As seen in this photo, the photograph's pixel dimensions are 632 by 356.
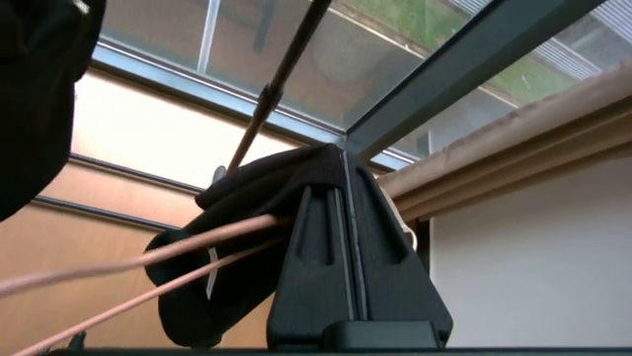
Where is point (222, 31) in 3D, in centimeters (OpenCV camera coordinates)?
(-32.7, -52.0, 114.7)

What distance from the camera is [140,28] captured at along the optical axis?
1115 millimetres

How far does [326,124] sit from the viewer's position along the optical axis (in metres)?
1.493

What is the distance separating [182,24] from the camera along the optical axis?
1.126 metres

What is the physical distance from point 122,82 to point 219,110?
34.9 cm

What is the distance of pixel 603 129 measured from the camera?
792 mm

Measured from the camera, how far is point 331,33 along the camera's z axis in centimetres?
107.9

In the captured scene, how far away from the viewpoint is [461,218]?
4.226 feet

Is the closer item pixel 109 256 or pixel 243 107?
pixel 109 256

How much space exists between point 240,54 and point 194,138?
0.371m

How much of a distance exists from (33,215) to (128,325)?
42.1 cm

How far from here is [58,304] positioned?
881 mm

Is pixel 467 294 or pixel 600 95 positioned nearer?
pixel 600 95

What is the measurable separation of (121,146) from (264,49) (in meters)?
0.613

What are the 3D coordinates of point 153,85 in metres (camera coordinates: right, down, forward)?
(-0.603, -0.343, 1.203)

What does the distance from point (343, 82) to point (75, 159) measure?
0.957 metres

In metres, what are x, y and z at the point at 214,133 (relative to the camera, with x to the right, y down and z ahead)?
(-0.388, -0.168, 1.257)

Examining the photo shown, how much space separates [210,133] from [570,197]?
1216 millimetres

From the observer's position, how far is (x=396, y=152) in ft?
4.890

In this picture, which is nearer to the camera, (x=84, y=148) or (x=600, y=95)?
(x=600, y=95)

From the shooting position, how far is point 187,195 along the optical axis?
113.4cm
